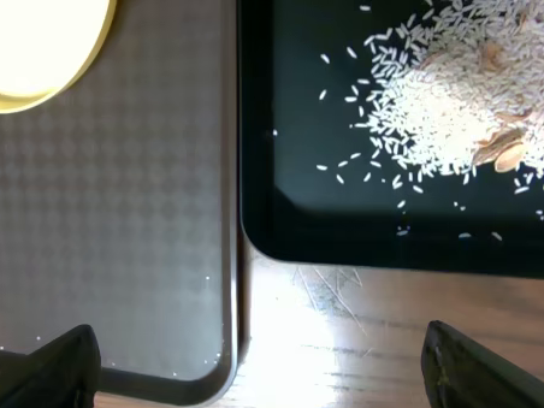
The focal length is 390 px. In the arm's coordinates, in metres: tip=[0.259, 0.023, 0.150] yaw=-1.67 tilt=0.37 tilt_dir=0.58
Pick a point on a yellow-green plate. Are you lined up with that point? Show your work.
Yellow-green plate: pixel (0, 52)
Going straight down, the gripper lands at: (314, 236)
Gap right in the picture ≈ -0.230 m
Gap up in the picture ≈ 0.126 m
Picture right, in the arm's axes = (cos(yaw), sin(yaw)) = (cos(-1.67), sin(-1.67)) = (-0.099, -0.995)
Picture up, in the arm's axes = (-sin(yaw), cos(yaw)) = (0.995, -0.099)
Move = gap right × picture right + gap up × picture up = -0.230 × (-0.099, -0.995) + 0.126 × (0.995, -0.099) = (0.148, 0.216) m
New position = tip + move = (0.259, 0.023) + (0.148, 0.216) = (0.407, 0.239) m
Length of the move = √(0.148² + 0.216²) = 0.262 m
Lined up (within 0.02 m)? 0.262 ≥ 0.02, so no
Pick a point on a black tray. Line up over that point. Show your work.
Black tray: pixel (317, 220)
Going straight down, the gripper lands at: (314, 236)
Gap right in the picture ≈ 0.002 m
Gap up in the picture ≈ 0.009 m
Picture right, in the arm's axes = (cos(yaw), sin(yaw)) = (cos(-1.67), sin(-1.67)) = (-0.099, -0.995)
Picture up, in the arm's axes = (-sin(yaw), cos(yaw)) = (0.995, -0.099)
Move = gap right × picture right + gap up × picture up = 0.002 × (-0.099, -0.995) + 0.009 × (0.995, -0.099) = (0.009, -0.003) m
New position = tip + move = (0.259, 0.023) + (0.009, -0.003) = (0.268, 0.020) m
Length of the move = √(0.009² + (-0.003)²) = 0.009 m
Lined up already (within 0.02 m)? 0.009 < 0.02, so yes
